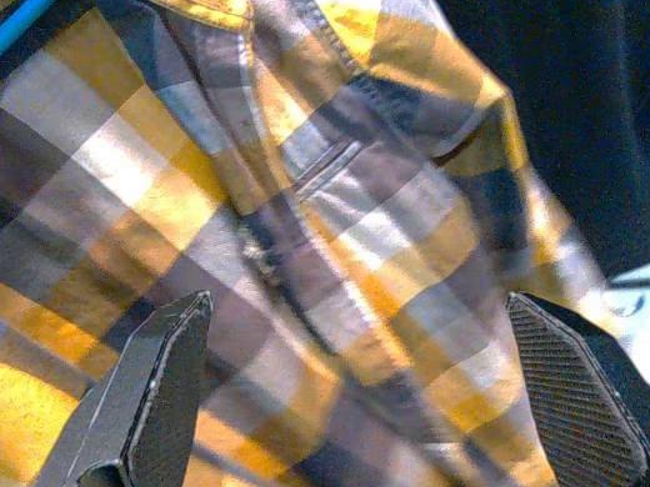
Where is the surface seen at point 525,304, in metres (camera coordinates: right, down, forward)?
(0.043, 0.013, 0.108)

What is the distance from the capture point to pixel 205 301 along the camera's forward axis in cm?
11.0

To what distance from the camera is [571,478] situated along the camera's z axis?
0.287 ft

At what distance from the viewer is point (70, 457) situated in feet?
0.222

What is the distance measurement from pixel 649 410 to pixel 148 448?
74 millimetres

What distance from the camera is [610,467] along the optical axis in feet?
0.248

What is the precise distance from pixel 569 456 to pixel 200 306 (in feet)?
0.243

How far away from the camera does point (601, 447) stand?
0.078 m

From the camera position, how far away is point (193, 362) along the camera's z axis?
0.315 feet

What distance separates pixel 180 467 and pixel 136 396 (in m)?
0.018

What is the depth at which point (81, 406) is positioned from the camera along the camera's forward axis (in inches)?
3.06

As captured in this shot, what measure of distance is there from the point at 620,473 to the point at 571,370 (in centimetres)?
1.8

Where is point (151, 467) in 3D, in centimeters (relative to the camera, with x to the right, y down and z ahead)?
(-2.6, 3.3, 7.5)

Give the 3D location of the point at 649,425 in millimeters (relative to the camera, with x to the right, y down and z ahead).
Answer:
(46, 26, 72)

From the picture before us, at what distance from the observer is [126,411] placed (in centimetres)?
7.4

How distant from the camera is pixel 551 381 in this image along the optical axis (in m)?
0.096
